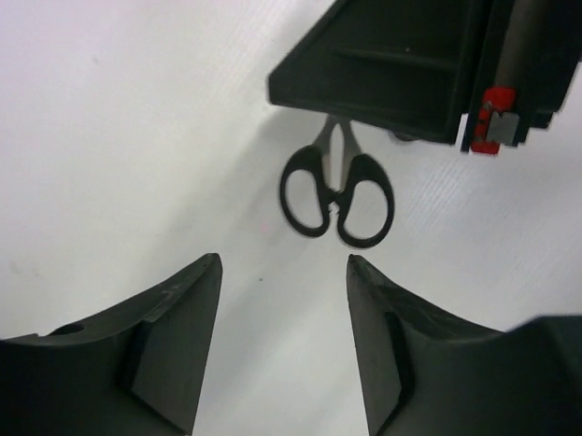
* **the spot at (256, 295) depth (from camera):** 31.7 centimetres
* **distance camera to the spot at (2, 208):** 29.0 centimetres
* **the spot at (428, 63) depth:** 11.7 centimetres
